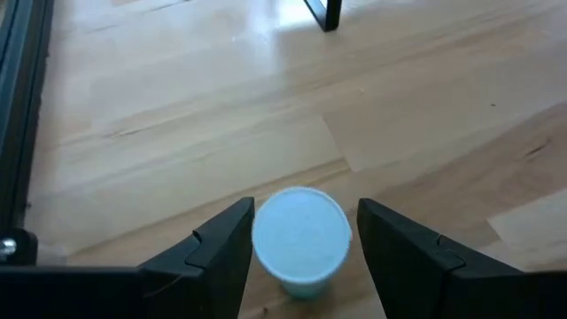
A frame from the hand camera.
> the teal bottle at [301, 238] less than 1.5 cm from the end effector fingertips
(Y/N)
N
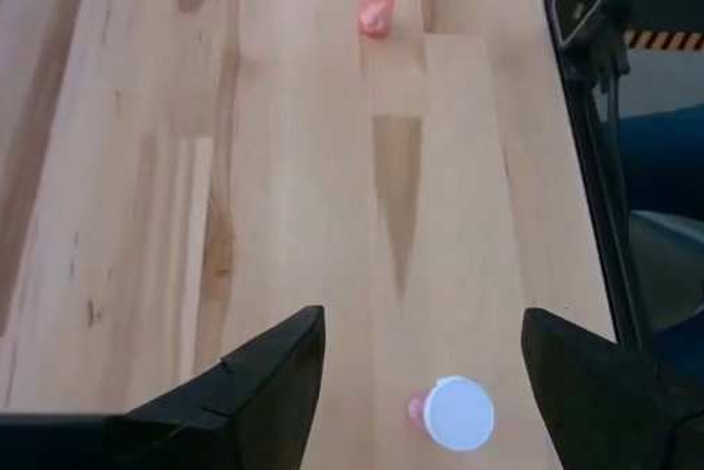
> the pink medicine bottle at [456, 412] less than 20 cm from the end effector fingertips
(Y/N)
Y
